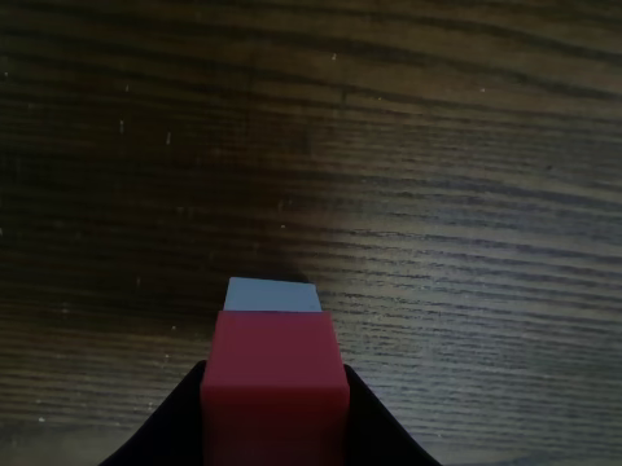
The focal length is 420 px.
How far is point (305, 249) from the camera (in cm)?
12.5
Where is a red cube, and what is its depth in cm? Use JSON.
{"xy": [276, 369], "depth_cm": 7.9}
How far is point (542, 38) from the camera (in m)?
0.11
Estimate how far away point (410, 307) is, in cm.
13.0
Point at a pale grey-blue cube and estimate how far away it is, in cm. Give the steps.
Location: (276, 297)
Edges: (228, 293), (318, 297)
Span in pixels = sqrt((318 - 228)**2 + (297 - 293)**2) = 90 px
Physical span ~ 2.6 cm
Depth = focal length * physical span / span in pixels = 420 * 2.6 / 90 = 12.1 cm
